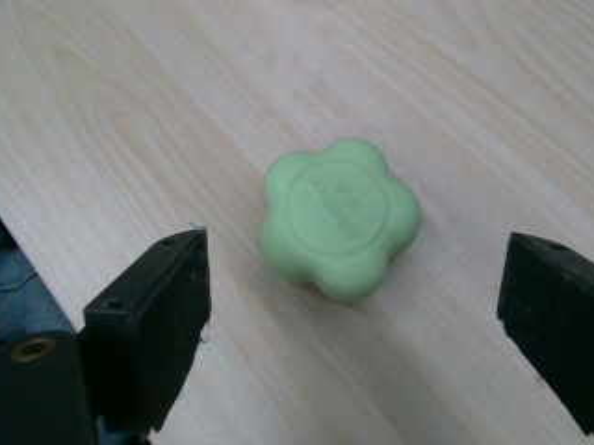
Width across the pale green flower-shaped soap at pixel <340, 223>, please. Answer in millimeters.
60 millimeters

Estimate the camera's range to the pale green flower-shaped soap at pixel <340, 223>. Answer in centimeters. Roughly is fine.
15 centimeters

